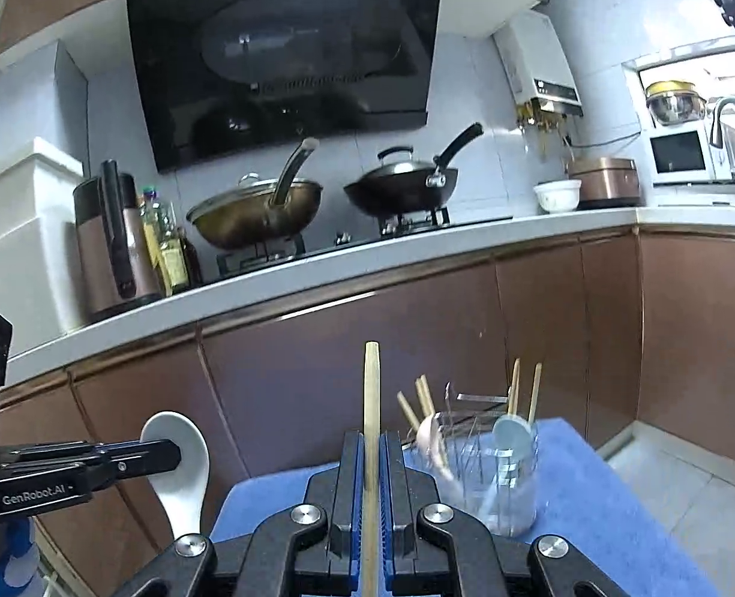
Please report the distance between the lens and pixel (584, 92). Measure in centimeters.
135.4 centimeters

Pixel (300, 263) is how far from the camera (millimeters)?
580 millimeters

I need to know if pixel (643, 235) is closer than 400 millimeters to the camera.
no

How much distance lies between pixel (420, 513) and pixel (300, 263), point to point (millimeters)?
534 millimeters

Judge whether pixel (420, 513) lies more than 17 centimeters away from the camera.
no

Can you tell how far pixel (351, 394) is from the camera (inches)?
24.9 inches

